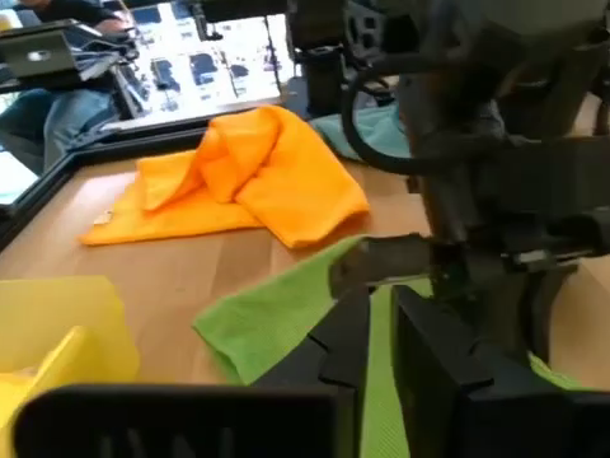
Question: camera to the spot at pixel column 244, row 295 distance pls
Answer: 12.6 inches, roughly.

Question: need distance the spot at pixel column 60, row 141 to the spot at pixel column 261, row 302
Answer: About 91.9 inches apart.

Question: Tell me by how much the spot at pixel column 289, row 258 is farther from the camera than the spot at pixel column 491, row 138.
Answer: It's 6.1 inches farther away.

Question: At what distance from the camera does the spot at pixel column 178, row 74 appear?
Answer: About 117.0 inches.

Question: Determine whether the spot at pixel column 60, row 141 is positioned farther from the camera than the spot at pixel column 379, row 138.
Answer: yep

Question: Give me the direct distance from the spot at pixel column 379, row 138 to the spot at pixel column 491, row 138.
Answer: 10.3 inches

Question: Distance of the spot at pixel column 261, row 302 from the lens?
Answer: 12.3 inches, roughly.

